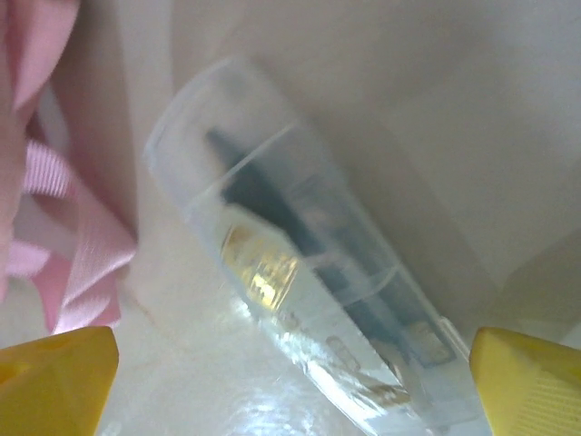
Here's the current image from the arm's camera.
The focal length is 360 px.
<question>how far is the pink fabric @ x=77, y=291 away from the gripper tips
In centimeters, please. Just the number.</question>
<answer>8.0</answer>
